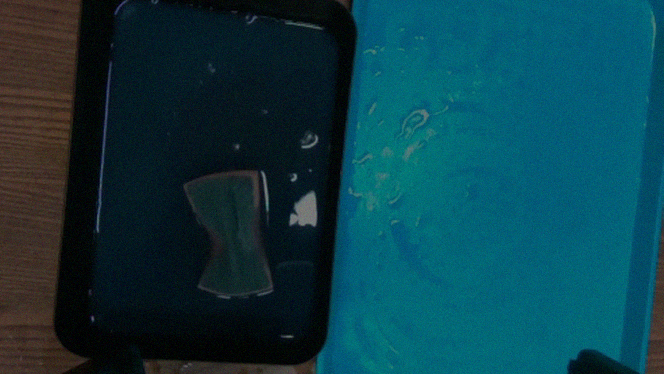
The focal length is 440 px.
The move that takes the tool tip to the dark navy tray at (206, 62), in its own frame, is 0.117 m left, 0.028 m up and 0.281 m forward.
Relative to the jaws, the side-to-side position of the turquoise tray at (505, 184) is 0.129 m right.
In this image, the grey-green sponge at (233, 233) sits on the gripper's left.
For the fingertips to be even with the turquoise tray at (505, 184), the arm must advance 0.288 m.
